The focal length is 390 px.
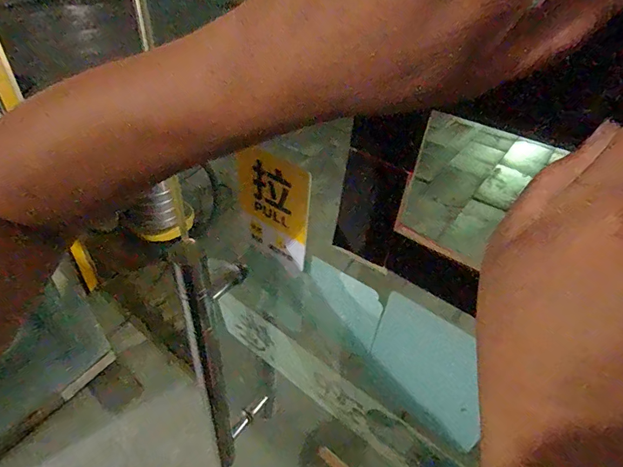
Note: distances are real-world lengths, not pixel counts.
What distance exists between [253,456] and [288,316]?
1.200 metres

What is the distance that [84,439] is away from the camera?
1.504 meters

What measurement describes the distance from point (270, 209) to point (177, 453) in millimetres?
1484

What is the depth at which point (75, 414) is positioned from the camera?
154.2cm

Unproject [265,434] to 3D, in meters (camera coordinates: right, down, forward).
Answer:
(-0.173, 0.719, 1.459)

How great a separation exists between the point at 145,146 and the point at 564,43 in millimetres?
240

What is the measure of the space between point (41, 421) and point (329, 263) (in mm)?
1702

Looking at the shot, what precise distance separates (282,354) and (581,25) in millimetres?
469

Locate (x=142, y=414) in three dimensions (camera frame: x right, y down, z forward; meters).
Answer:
(-0.679, 0.720, 1.578)

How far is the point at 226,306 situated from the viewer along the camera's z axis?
0.560m

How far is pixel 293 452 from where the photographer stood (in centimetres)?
144.7

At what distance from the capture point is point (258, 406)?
0.768 m

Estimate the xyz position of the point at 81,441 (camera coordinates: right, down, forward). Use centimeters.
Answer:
(-88.5, 79.5, 149.7)

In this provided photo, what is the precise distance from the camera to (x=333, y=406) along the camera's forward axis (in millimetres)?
498

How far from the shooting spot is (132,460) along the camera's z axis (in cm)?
148.0

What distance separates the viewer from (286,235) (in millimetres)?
369

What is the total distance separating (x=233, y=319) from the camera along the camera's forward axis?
567 mm

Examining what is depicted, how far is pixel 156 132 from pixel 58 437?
172.5 cm
